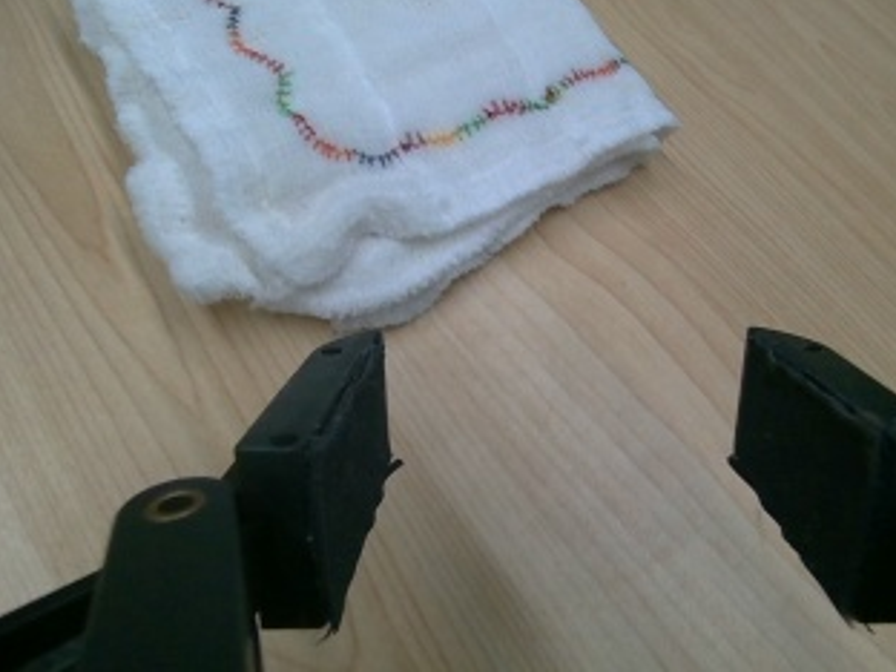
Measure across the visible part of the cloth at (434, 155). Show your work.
True size: about 15.0 cm
Edge pixels: (136, 155), (644, 155)
Size in the image = 644 - 136 = 508 px
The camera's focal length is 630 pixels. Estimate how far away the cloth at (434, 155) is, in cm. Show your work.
Distance from the camera = focal length * true size / size in the image = 630 * 15.0 / 508 = 18.6 cm
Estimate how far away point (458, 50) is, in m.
0.184
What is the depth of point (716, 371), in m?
0.186
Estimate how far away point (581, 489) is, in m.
0.160
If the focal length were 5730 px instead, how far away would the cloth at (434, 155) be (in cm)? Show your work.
Distance from the camera = focal length * true size / size in the image = 5730 * 15.0 / 508 = 169.2 cm
